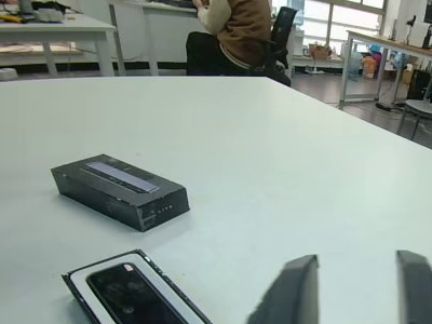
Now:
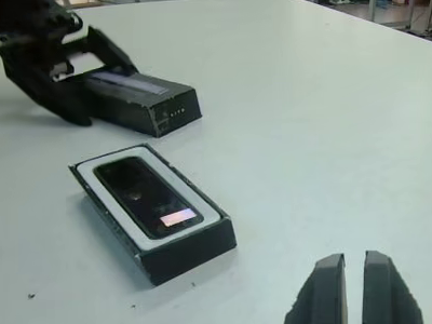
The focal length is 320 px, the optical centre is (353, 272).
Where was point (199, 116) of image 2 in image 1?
[186, 210]
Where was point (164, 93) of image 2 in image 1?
[155, 192]
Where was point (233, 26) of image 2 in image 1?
[219, 108]
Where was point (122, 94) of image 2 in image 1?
[113, 191]
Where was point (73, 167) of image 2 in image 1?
[67, 276]
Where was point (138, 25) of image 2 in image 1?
[126, 101]
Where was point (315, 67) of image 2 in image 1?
[295, 157]
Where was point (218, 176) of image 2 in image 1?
[205, 277]
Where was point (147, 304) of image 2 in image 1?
out of view
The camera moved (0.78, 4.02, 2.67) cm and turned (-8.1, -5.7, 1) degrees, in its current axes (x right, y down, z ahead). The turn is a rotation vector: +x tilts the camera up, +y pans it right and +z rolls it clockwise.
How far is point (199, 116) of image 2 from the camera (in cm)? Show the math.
In image 1: (186, 210)
Lens distortion: small
Corrected for the turn = (186, 210) rotated by (8.1, 5.7, -1) degrees = (218, 168)
Shift in y = 168 − 116 = 52 px
Pixels from centre = 168 − 272 = -104 px
Depth = (focal length × move down − pixels from centre × move ahead) ÷ shift = (320 × 4.02 − (-104) × 2.67) ÷ 52 = (1286.4 − (-277.68)) ÷ 52 = 1564.08 ÷ 52 = 30.1 cm
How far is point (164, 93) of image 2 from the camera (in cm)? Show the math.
In image 1: (155, 192)
Lens distortion: small
Corrected for the turn = (155, 192) rotated by (8.1, 5.7, -1) degrees = (187, 151)
Shift in y = 151 − 93 = 58 px
Pixels from centre = 151 − 272 = -121 px
Depth = (focal length × move down − pixels from centre × move ahead) ÷ shift = (320 × 4.02 − (-121) × 2.67) ÷ 58 = (1286.4 − (-323.07)) ÷ 58 = 1609.47 ÷ 58 = 27.7 cm
